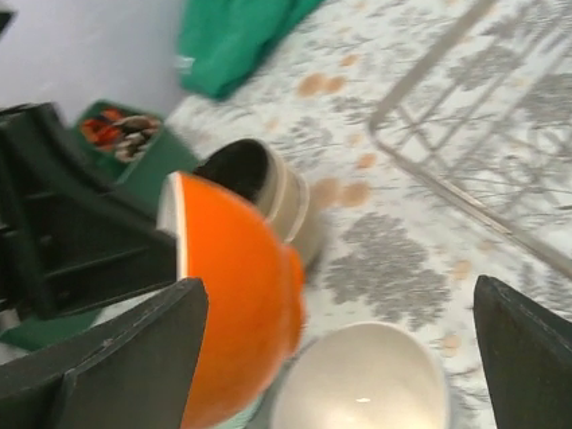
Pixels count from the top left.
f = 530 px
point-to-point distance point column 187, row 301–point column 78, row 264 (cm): 15.4
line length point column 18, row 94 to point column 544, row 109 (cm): 65.5
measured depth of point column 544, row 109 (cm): 42.3
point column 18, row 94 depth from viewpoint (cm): 73.9
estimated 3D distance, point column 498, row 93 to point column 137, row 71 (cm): 55.5
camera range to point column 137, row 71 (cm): 82.1
